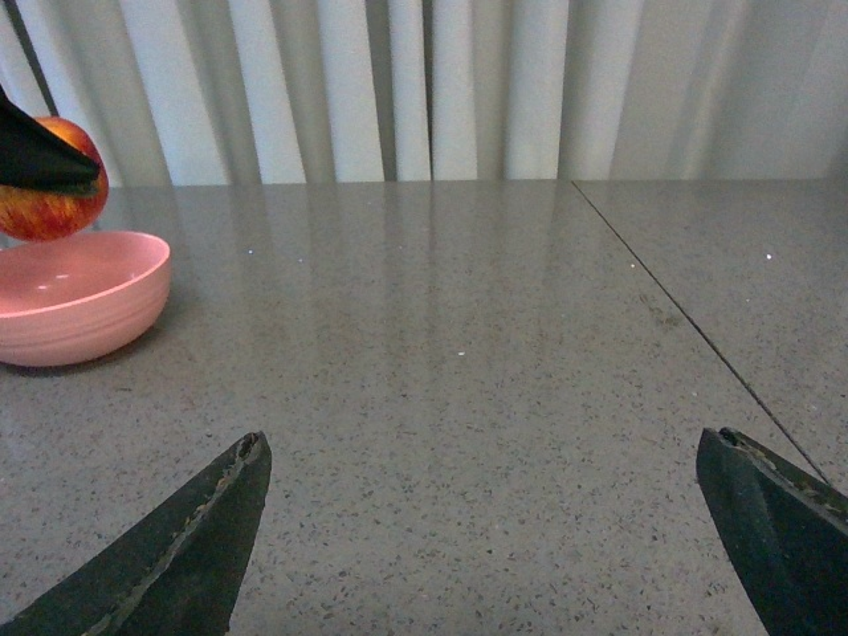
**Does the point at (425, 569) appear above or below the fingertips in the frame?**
below

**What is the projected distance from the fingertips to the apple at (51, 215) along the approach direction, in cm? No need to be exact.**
20 centimetres

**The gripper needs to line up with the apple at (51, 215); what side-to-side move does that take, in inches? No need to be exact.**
8 inches to the left

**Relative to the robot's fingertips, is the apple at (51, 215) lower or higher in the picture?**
higher

